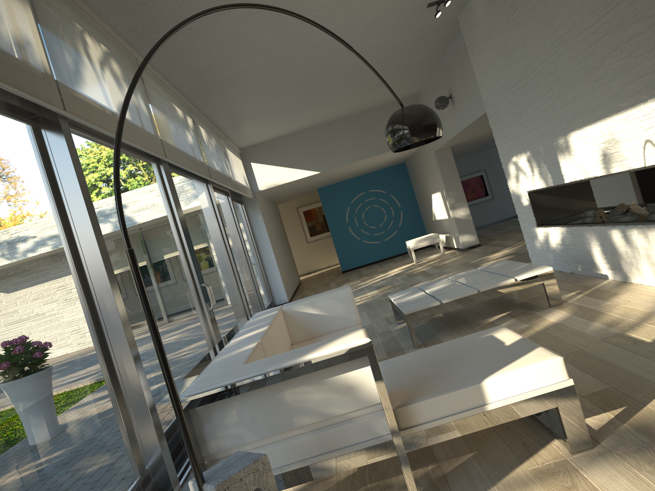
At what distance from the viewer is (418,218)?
1406cm

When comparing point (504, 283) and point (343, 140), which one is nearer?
point (504, 283)

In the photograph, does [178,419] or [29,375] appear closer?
[178,419]

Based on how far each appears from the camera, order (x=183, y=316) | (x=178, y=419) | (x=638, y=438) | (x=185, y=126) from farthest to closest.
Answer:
(x=185, y=126) > (x=183, y=316) > (x=638, y=438) > (x=178, y=419)

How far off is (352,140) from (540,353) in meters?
8.66

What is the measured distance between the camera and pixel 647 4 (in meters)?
3.33

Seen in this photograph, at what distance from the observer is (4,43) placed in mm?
2548

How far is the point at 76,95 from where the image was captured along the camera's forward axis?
3.23 metres

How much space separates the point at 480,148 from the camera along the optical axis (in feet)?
44.4

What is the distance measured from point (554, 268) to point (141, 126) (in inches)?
170

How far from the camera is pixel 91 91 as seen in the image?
3503mm

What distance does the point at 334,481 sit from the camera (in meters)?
2.55

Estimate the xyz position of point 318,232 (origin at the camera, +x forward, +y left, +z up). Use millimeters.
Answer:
(17903, 293, 183)

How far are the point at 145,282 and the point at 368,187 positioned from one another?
35.3 feet

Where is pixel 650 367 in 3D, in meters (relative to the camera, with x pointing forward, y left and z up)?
(2.75, -1.56, -0.63)

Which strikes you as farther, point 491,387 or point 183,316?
point 183,316

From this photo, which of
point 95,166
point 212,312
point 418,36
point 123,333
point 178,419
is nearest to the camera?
point 178,419

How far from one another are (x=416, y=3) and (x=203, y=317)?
3756 millimetres

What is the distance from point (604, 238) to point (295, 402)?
3.58 m

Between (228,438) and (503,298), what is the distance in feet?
12.5

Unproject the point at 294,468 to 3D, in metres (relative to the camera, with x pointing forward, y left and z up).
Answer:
(2.16, 0.13, -0.88)

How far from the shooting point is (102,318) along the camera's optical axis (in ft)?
9.73

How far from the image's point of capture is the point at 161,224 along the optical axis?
4.37 meters
